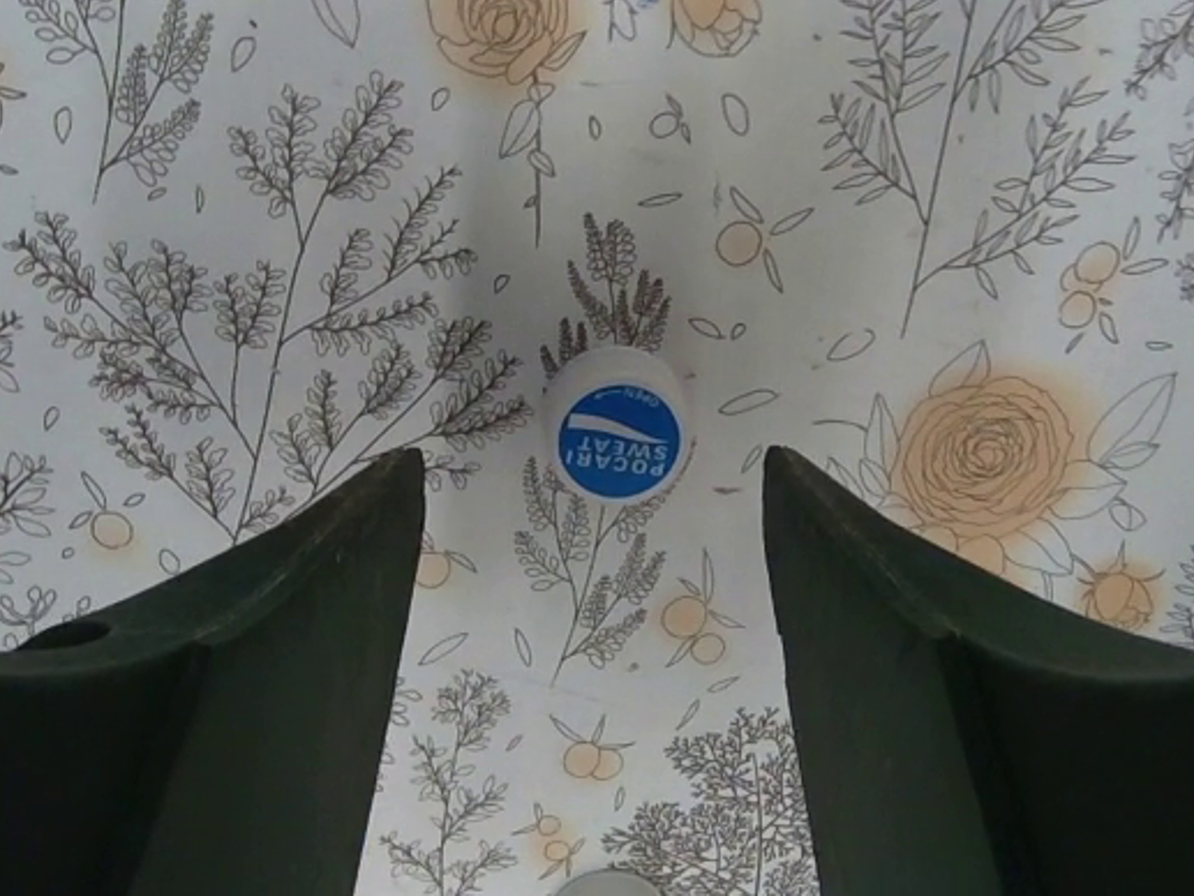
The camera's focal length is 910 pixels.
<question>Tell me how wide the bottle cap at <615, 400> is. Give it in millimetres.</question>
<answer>Approximately 28 mm.</answer>
